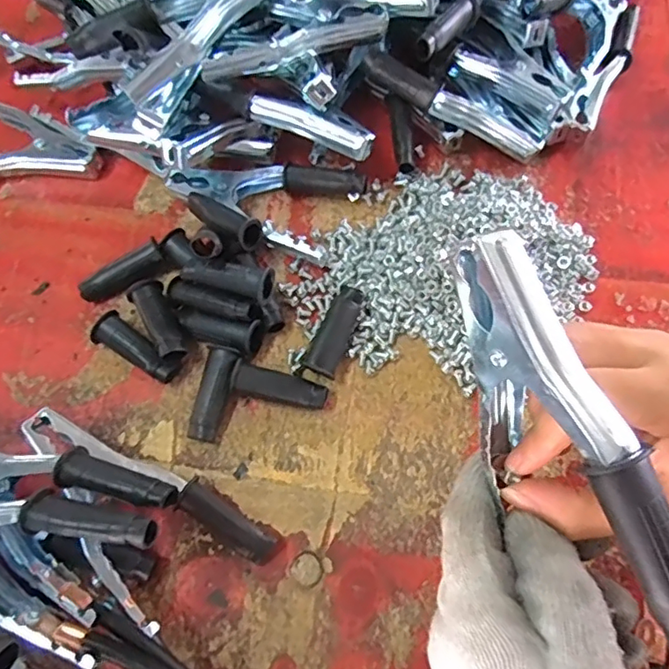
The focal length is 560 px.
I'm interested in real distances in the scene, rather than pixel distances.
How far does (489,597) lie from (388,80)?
1.146 ft

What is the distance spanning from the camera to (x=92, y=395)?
14.73 inches

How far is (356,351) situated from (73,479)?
184mm

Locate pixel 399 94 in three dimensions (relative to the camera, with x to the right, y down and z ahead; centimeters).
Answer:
(4.8, -17.8, 41.5)

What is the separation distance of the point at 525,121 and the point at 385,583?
349 millimetres

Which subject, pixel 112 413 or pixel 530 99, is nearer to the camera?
pixel 112 413

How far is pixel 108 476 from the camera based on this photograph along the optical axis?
28.3 cm

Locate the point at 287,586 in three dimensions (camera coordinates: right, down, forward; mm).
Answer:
(-27, 145, 322)

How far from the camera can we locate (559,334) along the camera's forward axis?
0.194 m

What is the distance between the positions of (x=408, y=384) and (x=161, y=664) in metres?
0.208

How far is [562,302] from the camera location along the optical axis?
0.382 m

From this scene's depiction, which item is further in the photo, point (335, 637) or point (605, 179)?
point (605, 179)

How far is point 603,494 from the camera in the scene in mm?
177

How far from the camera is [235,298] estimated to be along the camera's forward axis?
0.369m

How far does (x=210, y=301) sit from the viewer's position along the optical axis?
37.5 cm

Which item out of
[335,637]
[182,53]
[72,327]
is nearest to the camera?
[335,637]

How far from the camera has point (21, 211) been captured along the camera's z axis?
0.442 m

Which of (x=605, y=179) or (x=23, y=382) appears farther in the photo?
(x=605, y=179)

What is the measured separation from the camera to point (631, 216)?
0.418 meters

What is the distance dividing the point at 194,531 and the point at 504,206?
0.986ft

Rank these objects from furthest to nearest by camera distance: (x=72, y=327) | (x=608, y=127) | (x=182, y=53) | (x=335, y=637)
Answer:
(x=608, y=127), (x=72, y=327), (x=182, y=53), (x=335, y=637)

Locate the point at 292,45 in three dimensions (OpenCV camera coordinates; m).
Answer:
(-0.029, -0.202, 0.390)

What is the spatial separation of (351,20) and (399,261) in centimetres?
17.5
